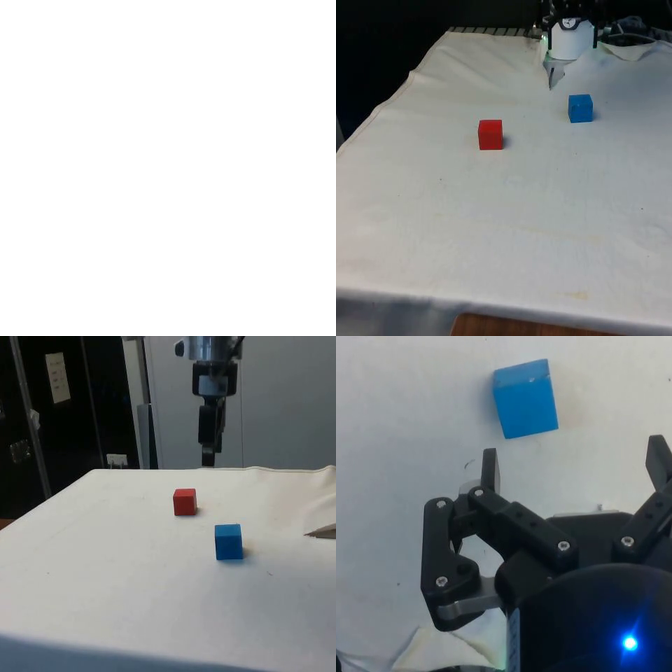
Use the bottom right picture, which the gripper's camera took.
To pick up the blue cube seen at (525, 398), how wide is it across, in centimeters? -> Approximately 4.9 centimeters
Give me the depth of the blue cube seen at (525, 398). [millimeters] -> Approximately 362 millimeters
